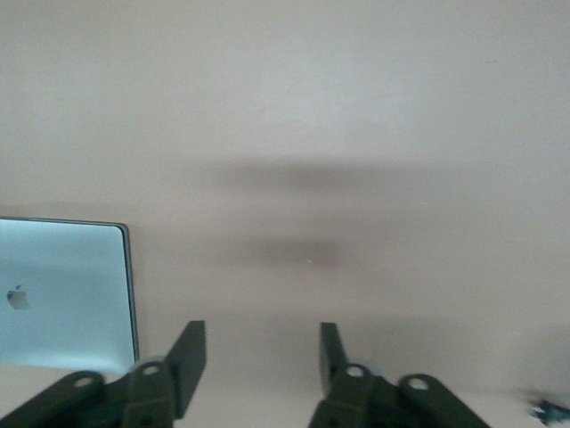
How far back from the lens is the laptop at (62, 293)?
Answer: Roughly 0.44 m.
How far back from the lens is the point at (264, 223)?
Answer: Roughly 0.41 m.
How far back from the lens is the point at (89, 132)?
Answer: Roughly 0.40 m.
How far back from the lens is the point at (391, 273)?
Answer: Roughly 0.41 m.
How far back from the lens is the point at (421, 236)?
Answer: Roughly 0.40 m.
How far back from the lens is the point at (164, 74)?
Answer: Roughly 0.38 m.
